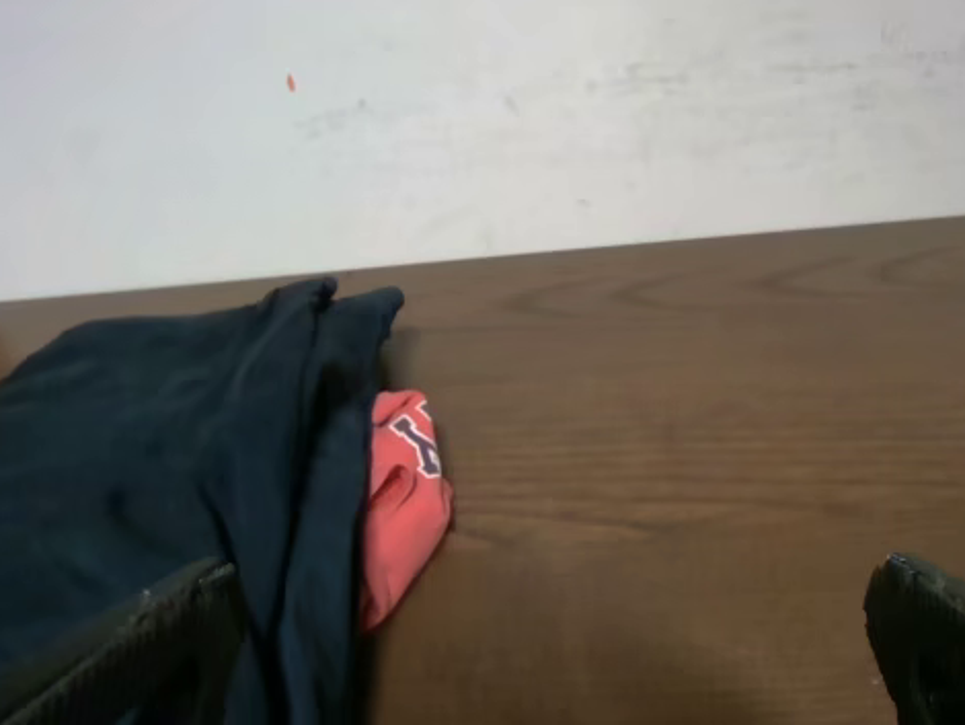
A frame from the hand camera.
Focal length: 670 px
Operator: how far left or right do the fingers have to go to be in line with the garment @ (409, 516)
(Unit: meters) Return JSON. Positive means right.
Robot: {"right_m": -0.068}
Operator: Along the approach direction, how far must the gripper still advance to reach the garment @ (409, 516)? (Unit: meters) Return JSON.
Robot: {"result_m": 0.171}
